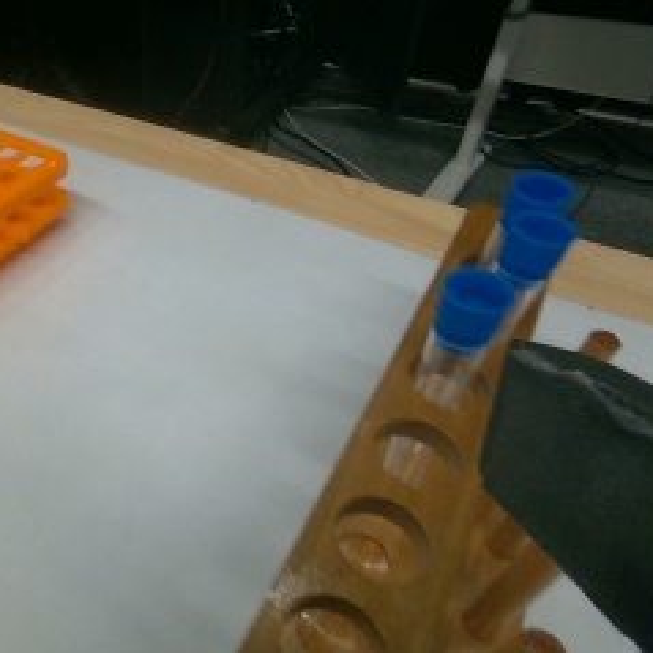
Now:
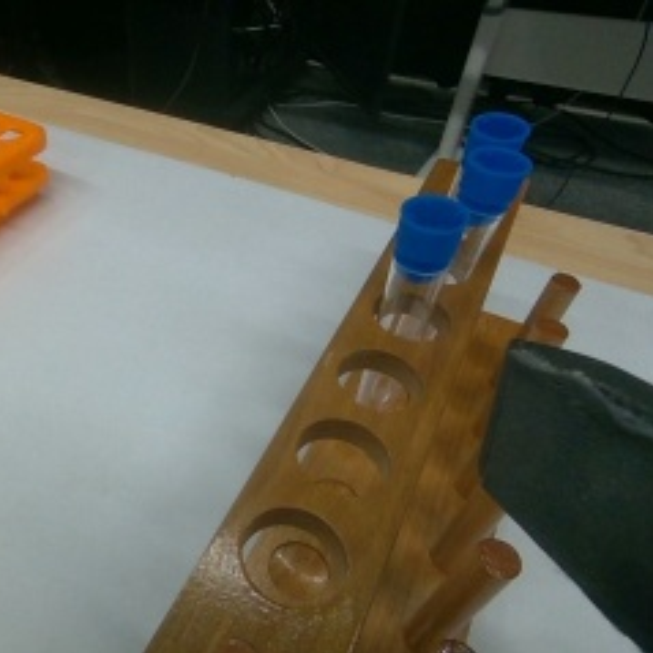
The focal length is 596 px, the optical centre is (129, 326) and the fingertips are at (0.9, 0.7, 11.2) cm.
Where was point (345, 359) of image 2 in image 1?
[381, 427]
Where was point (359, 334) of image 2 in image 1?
[395, 401]
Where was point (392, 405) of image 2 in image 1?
[429, 485]
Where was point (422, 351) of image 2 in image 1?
[460, 420]
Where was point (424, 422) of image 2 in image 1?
[463, 498]
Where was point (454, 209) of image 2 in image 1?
[498, 284]
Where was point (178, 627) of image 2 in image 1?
out of view
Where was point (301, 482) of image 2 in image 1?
[343, 569]
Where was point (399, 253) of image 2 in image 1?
[439, 324]
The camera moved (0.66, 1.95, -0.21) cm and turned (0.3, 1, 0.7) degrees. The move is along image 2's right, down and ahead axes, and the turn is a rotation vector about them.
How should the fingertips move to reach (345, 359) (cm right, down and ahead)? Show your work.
Match in image 1: (381, 427)
Lens distortion: small
Corrected for the turn = (381, 427) rotated by (-0.3, -1, -0.7) degrees = (370, 426)
Shift in y = 426 - 359 = 67 px
Pixels from centre = 426 - 326 = 100 px
Depth = (focal length * move down - pixels from centre * move ahead) / shift = (596 * 1.95 - 100 * (-0.21)) / 67 = (1162.2 - (-21)) / 67 = 1183.2 / 67 = 17.7 cm
Right of the camera = (x - centre x) * depth / focal length = (345 - 129) * 17.7 / 596 = 6.4 cm
Down from the camera = (y - centre y) * depth / focal length = (359 - 326) * 17.7 / 596 = 1.0 cm
From the fingertips = (right, down, depth) - fingertips = (6.4, 1.0, 17.7) - (0.9, 0.7, 11.2) = (5.5, 0.3, 6.5) cm
Would the fingertips close on that exact spot? no
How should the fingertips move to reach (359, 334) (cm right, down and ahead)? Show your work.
Match in image 1: (395, 401)
Lens distortion: small
Corrected for the turn = (395, 401) rotated by (-0.3, -1, -0.7) degrees = (384, 400)
Shift in y = 400 - 334 = 66 px
Pixels from centre = 400 - 326 = 74 px
Depth = (focal length * move down - pixels from centre * move ahead) / shift = (596 * 1.95 - 74 * (-0.21)) / 66 = (1162.2 - (-15.54)) / 66 = 1177.74 / 66 = 17.8 cm
Right of the camera = (x - centre x) * depth / focal length = (359 - 129) * 17.8 / 596 = 6.9 cm
Down from the camera = (y - centre y) * depth / focal length = (334 - 326) * 17.8 / 596 = 0.2 cm
From the fingertips = (right, down, depth) - fingertips = (6.9, 0.2, 17.8) - (0.9, 0.7, 11.2) = (6.0, -0.5, 6.6) cm
Would the fingertips close on that exact spot? no
